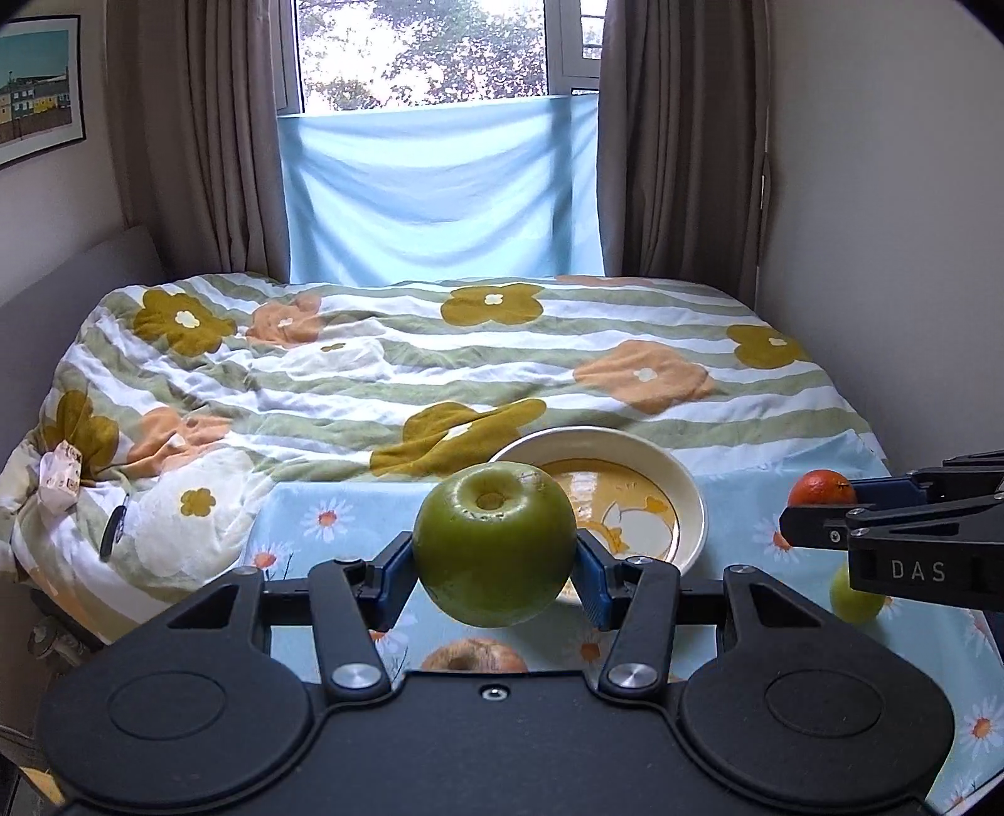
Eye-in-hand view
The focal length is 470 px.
### Do you know how wide the green apple is, in m?
About 0.046 m.

### How far back from the lens is the green apple, in m?
About 0.118 m.

### Tell which is farther away: the cream bowl or the flowered duvet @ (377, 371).
The flowered duvet.

